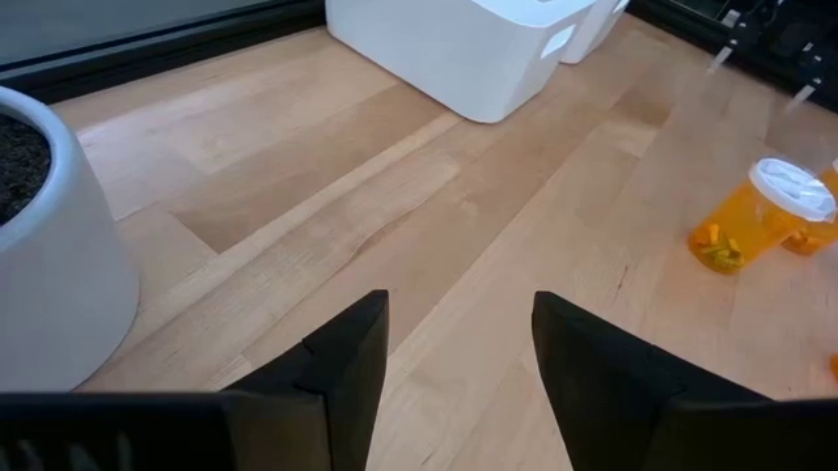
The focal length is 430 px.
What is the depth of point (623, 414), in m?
0.066
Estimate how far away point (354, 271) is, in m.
0.211
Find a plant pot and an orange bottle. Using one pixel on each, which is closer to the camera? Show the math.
Plant pot: pixel (68, 270), depth ≈ 12.6 cm
Orange bottle: pixel (781, 200), depth ≈ 23.4 cm
Depths: 12.6 < 23.4
Closer: plant pot
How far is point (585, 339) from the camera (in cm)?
7.7
